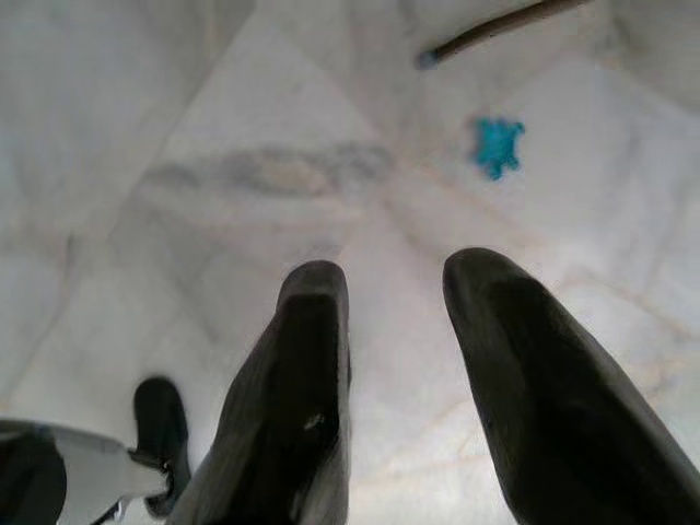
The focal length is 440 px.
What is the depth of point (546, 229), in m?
0.649
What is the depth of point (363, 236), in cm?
65.5
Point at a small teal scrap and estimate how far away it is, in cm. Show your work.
Pixel: (497, 143)
Opposite edges: (497, 180), (501, 118)
Apparent size = sqrt((501 - 497)^2 + (180 - 118)^2) = 62 px
Physical size ≈ 9.1 cm
Distance = focal length * physical size / apparent size = 440 * 9.1 / 62 = 64.6 cm
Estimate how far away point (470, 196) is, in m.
0.652
